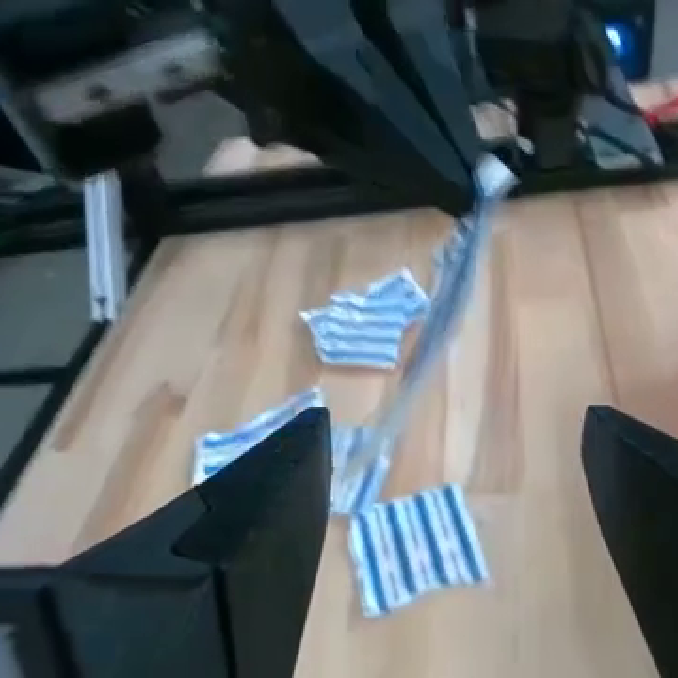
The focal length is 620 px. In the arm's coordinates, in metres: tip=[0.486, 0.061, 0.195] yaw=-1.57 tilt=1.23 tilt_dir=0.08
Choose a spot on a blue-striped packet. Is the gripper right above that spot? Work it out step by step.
Blue-striped packet: pixel (413, 535)
Spot straight below the gripper: below the image
Offset right in the image ≈ -0.052 m
Offset up in the image ≈ 0.101 m
Image right, in the arm's axes = (cos(yaw), sin(yaw)) = (cos(-1.57), sin(-1.57)) = (0.001, -1.000)
Image up, in the arm's axes = (-sin(yaw), cos(yaw)) = (1.000, 0.001)
Move = offset right × image right + offset up × image up = -0.052 × (0.001, -1.000) + 0.101 × (1.000, 0.001) = (0.101, 0.052) m
Target = tip + move = (0.486, 0.061) + (0.101, 0.052) = (0.587, 0.113) m
Length of the move = √(0.101² + 0.052²) = 0.114 m
Lined up (within 0.02 m)? 0.114 ≥ 0.02, so no
